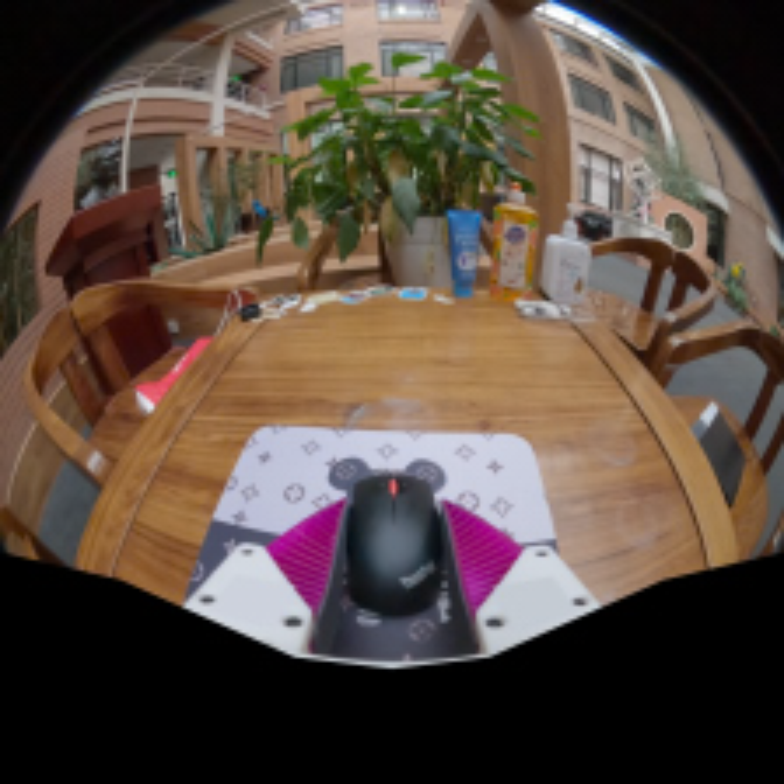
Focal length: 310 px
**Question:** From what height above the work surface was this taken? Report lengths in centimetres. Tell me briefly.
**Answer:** It's 19.5cm up.

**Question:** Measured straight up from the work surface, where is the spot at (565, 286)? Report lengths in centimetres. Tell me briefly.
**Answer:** Its height is 4.2cm.

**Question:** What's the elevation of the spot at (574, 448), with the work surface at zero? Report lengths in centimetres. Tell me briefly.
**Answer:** It's 0.0cm up.

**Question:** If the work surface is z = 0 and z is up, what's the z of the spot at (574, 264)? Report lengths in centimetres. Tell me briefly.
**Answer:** Its height is 8.8cm.

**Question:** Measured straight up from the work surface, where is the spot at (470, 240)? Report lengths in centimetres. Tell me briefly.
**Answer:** Its height is 10.9cm.

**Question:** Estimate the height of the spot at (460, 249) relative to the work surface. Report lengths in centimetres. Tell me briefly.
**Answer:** It's 9.2cm up.

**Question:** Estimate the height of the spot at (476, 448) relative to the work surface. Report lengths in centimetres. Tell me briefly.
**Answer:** It's 0.0cm up.

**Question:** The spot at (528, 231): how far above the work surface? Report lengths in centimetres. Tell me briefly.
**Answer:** It's 13.9cm up.

